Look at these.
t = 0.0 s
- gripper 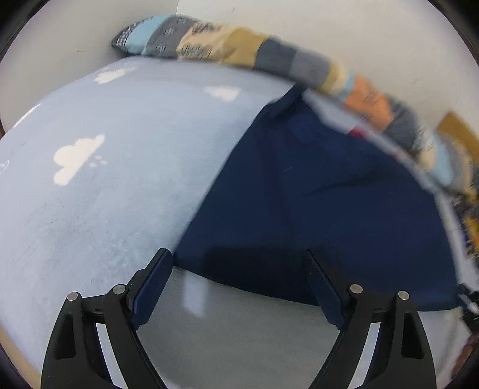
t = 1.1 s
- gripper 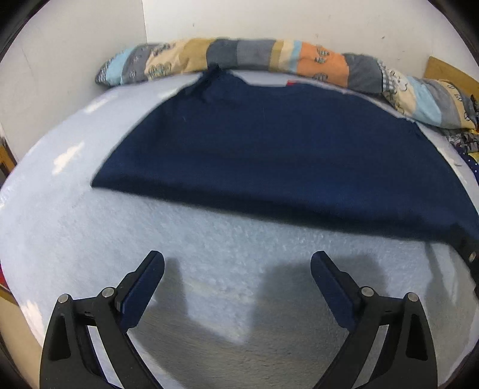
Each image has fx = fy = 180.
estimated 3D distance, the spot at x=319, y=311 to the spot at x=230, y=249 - 8 centimeters
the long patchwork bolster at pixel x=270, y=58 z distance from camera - 44 centimeters
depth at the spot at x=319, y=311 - 10 centimeters
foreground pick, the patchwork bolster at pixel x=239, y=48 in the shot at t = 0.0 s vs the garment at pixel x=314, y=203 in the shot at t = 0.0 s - the garment
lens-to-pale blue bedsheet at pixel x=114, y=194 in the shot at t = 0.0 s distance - 16 centimeters
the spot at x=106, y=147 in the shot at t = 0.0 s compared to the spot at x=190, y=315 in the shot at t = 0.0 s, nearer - the spot at x=190, y=315 in the shot at t = 0.0 s
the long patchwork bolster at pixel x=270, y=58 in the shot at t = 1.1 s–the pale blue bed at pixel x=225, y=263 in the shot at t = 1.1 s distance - 59 centimeters
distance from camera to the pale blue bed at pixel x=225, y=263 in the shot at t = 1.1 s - 12 centimeters
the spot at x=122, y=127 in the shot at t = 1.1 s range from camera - 28 centimeters
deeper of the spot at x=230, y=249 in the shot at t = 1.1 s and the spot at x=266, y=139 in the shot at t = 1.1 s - the spot at x=266, y=139 in the shot at t = 1.1 s
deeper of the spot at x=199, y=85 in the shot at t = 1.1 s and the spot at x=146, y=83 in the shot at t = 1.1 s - the spot at x=146, y=83 in the shot at t = 1.1 s
